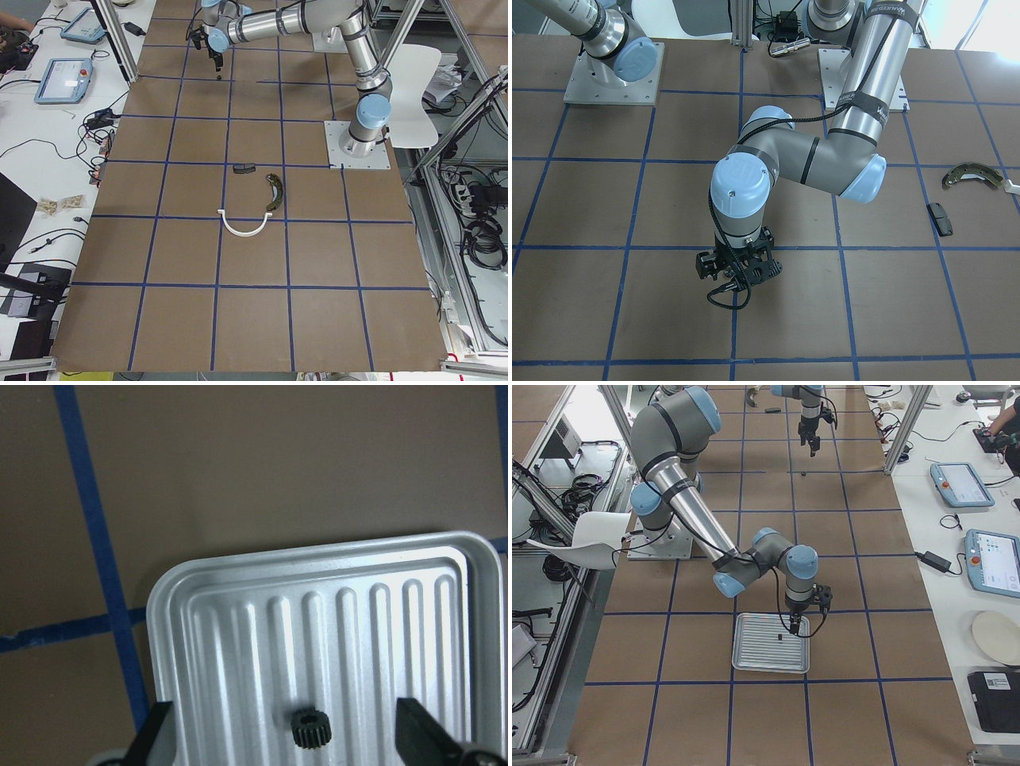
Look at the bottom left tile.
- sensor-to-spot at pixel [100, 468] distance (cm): 18.7
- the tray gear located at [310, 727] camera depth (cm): 19.7
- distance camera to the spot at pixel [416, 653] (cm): 21.9
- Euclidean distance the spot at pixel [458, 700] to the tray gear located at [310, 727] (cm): 9.9
